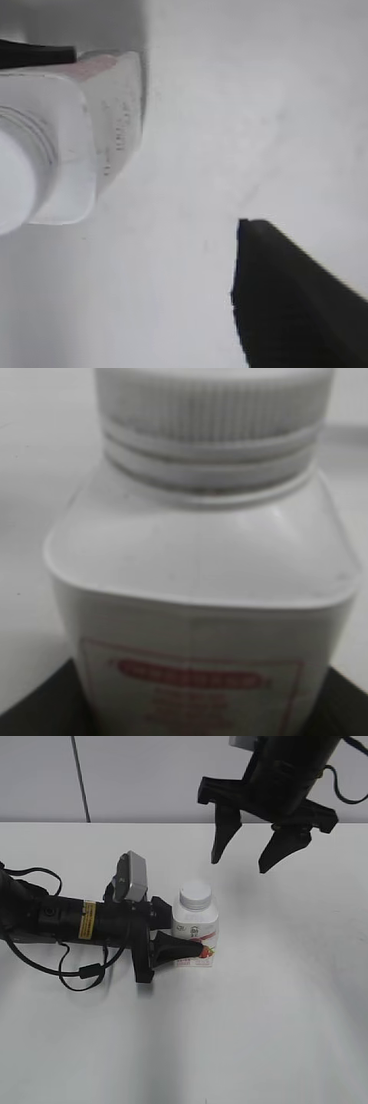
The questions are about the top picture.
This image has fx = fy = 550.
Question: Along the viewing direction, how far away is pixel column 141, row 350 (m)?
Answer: 0.335 meters

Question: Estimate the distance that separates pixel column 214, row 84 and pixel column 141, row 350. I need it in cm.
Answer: 16.8 centimeters

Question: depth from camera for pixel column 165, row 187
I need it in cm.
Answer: 29.1 centimeters

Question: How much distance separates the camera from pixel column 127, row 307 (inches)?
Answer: 12.8 inches

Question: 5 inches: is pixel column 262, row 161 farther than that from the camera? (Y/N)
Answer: Y

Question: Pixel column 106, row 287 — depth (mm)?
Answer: 321 millimeters

